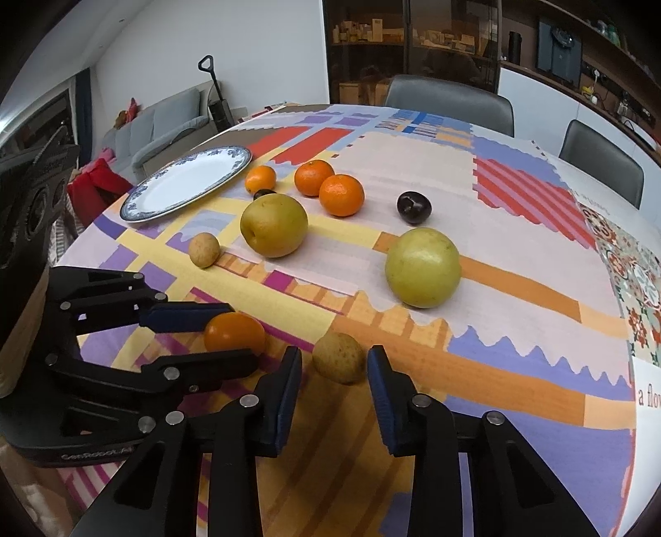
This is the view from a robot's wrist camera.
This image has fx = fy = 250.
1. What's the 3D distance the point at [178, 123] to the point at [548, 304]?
Approximately 102.0 inches.
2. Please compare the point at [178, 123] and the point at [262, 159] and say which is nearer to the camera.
The point at [262, 159].
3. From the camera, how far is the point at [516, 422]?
Approximately 4.0 inches.
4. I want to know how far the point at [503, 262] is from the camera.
Approximately 7.0 inches.
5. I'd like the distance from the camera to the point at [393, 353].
Approximately 5.5 inches.
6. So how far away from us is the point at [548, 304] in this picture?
Approximately 5.9 inches.
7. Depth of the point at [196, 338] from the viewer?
Approximately 6.0 inches.
